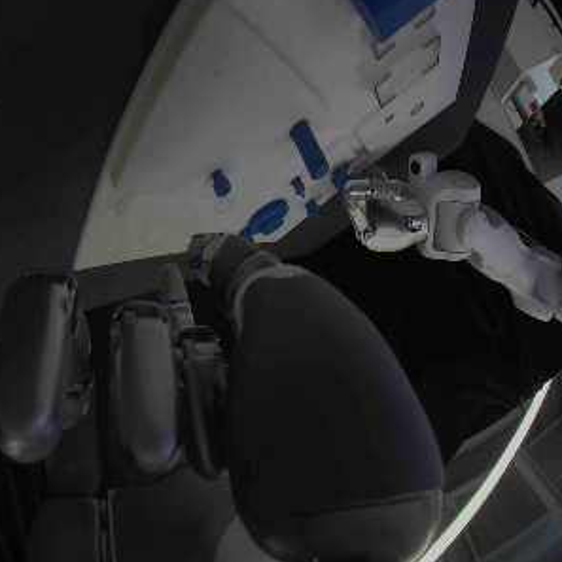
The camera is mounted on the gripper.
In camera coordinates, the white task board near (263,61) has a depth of 12.5 centimetres.
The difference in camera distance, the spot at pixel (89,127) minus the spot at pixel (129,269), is -17.9 centimetres.
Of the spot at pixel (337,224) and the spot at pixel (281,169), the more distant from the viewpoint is the spot at pixel (337,224).
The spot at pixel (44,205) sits 12.7 centimetres from the camera.
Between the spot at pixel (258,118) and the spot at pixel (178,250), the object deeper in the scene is the spot at pixel (178,250).
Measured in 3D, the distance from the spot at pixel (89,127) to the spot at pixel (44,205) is 6.4 centimetres.
